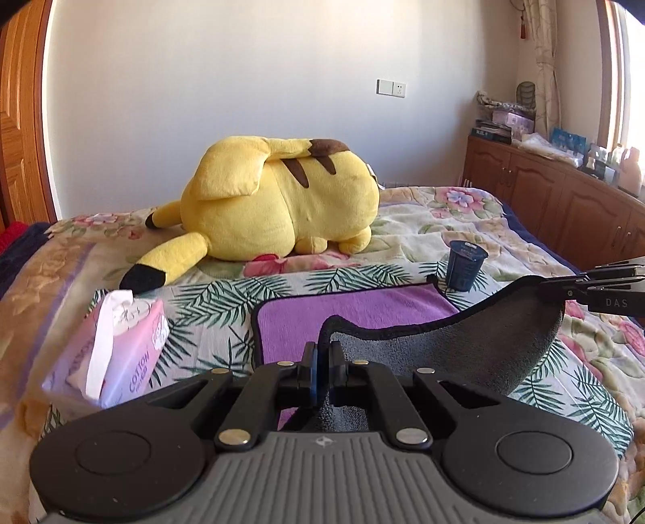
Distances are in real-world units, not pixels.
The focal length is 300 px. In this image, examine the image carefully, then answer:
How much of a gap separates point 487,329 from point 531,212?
4.619ft

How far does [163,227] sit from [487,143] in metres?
1.678

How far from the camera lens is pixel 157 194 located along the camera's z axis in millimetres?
1324

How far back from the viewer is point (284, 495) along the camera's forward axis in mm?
43

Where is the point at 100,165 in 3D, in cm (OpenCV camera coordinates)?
(-115.9, -58.9, 113.5)

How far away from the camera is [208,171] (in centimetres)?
42.3

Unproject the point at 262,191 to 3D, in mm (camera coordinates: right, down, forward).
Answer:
(-107, -149, 483)

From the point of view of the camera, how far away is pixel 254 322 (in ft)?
1.155

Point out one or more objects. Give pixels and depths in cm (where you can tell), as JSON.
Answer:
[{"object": "yellow plush toy", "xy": [278, 206], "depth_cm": 50.2}, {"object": "grey underside", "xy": [464, 343]}, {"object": "purple towel", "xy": [355, 310], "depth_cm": 38.5}, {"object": "dark blue cup", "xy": [464, 268], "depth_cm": 42.8}, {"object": "pink tissue box", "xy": [117, 347], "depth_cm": 22.2}]

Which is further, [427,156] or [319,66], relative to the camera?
[427,156]

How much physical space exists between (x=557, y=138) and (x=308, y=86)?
1367mm

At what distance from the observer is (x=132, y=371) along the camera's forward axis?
223mm

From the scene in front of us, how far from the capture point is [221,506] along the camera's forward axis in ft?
0.125

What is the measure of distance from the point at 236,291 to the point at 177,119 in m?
1.232

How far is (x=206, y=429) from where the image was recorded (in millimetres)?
67

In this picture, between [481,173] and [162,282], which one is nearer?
[162,282]

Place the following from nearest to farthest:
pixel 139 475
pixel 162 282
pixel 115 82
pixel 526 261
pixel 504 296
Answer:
pixel 139 475, pixel 504 296, pixel 162 282, pixel 526 261, pixel 115 82

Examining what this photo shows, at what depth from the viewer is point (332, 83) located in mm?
1261
